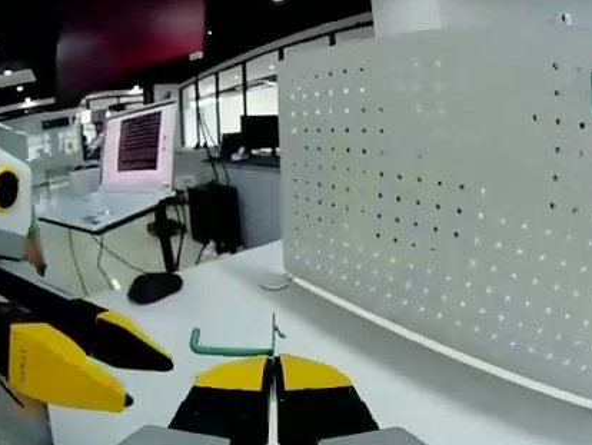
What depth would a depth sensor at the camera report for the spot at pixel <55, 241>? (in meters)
2.9 meters
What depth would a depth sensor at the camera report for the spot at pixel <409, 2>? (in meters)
2.0 meters
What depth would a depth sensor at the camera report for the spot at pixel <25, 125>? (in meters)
3.6 meters
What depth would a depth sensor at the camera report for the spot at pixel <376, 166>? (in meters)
0.4 meters
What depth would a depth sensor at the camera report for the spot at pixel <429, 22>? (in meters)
2.0 meters
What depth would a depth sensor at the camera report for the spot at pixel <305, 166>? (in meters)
0.4 meters
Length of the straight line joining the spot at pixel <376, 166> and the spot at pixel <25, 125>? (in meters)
6.2 meters
